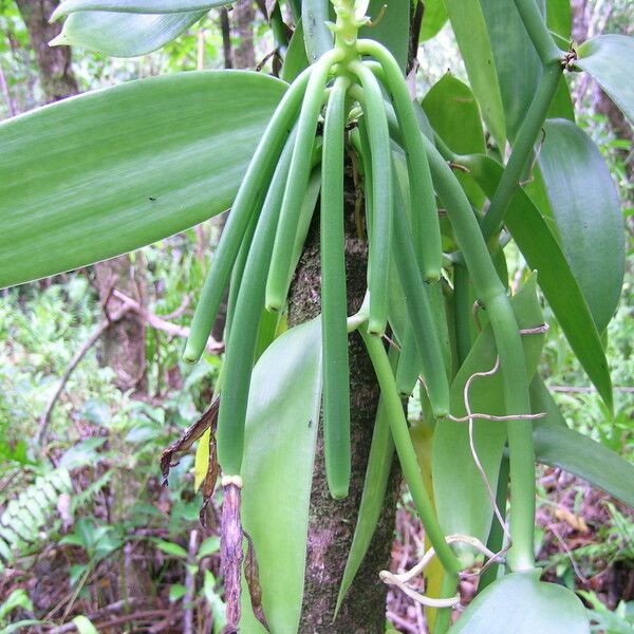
Measure the straight-line distance from the green vanilla pod at pixel (x=336, y=299) to the green leaf at pixel (x=282, y=470).
A: 149 millimetres
B: 76 millimetres
Answer:
B
Measure the straight-line distance from the tree trunk at pixel (x=361, y=428) to the thick green stem at pixel (x=504, y=351).
A: 133 millimetres
B: 51 millimetres
C: 82 millimetres
D: 215 millimetres
Answer:
C
Measure the straight-line distance from pixel (x=100, y=112) to pixel (x=522, y=218).
A: 105 millimetres
B: 214 millimetres
C: 435 millimetres
D: 51 millimetres
Answer:
B
Measure the straight-line distance from pixel (x=337, y=267) to pixel (x=497, y=396).
A: 71 millimetres
B: 24 millimetres
C: 122 millimetres
D: 41 millimetres
Answer:
C
Let me know the depth of the thick green stem at pixel (x=504, y=351).
A: 419 millimetres
B: 864 millimetres
Answer:
A
I need to know if the green leaf at pixel (x=282, y=470) is closer than 200 millimetres to the camera.
A: No
B: Yes
Answer:
A
